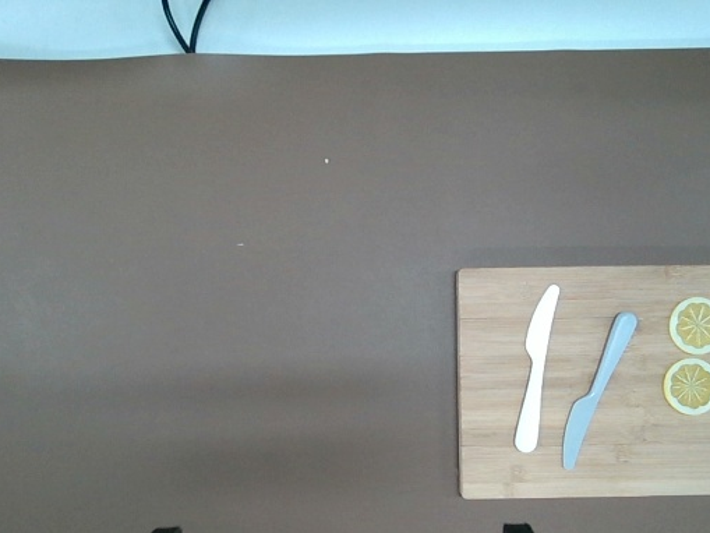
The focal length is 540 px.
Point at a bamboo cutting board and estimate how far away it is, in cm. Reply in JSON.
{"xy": [643, 447], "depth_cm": 55.5}
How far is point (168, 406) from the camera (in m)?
0.570
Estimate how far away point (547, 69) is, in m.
0.574
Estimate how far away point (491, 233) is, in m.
0.571
